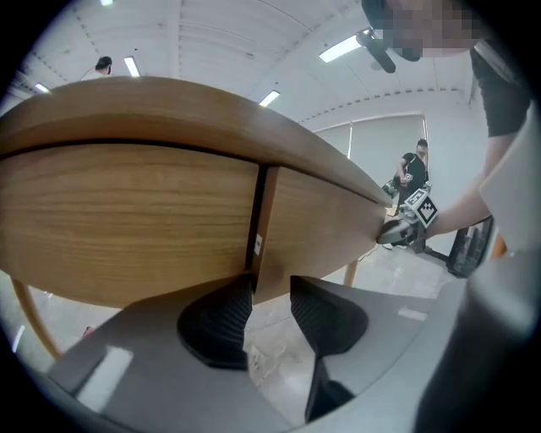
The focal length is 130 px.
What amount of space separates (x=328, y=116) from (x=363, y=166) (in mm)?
1818

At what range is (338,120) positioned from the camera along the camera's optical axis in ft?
9.137

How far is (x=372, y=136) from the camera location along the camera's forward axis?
86.71 inches

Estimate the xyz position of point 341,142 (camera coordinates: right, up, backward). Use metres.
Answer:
(1.889, 1.889, -2.887)

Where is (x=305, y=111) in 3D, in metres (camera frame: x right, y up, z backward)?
(1.027, 3.008, -3.103)

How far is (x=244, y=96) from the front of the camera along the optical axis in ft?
8.730

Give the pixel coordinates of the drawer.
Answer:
[321, 228]

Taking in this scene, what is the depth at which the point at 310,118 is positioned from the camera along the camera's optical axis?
11.272ft

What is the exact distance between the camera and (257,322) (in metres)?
0.371

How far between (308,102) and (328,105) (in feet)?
1.770

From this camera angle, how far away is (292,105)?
9.589 feet

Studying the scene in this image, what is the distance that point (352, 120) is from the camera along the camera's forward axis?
2.487 m

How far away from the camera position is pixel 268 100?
2424 millimetres

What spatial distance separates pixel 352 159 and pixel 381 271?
9.320 ft
